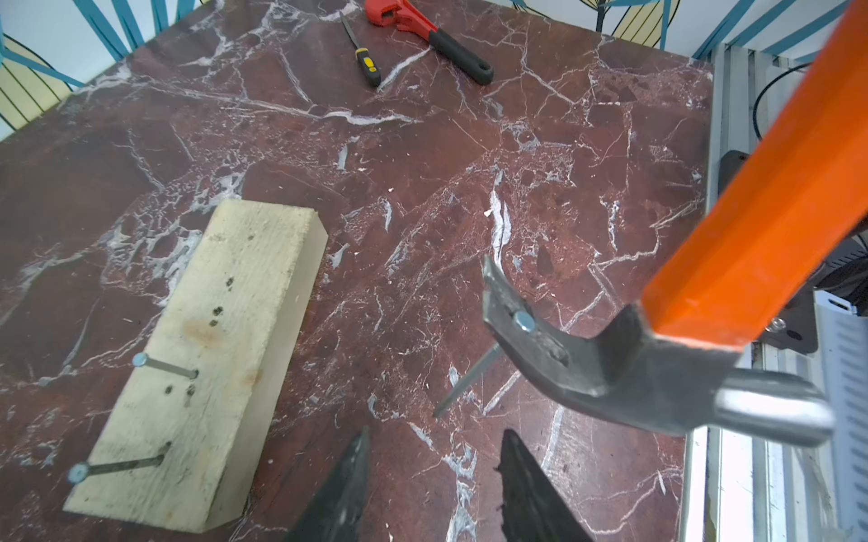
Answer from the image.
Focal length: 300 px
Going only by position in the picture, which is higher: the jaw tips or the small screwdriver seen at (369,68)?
the small screwdriver seen at (369,68)
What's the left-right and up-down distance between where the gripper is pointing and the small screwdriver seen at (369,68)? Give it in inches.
left: 3.1, then up: 4.9
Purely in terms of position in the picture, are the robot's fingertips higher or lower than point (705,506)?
higher
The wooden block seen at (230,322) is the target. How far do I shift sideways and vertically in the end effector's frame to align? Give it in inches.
left: 5.5, then down: 1.5
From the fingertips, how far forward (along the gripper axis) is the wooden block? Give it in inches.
4.3
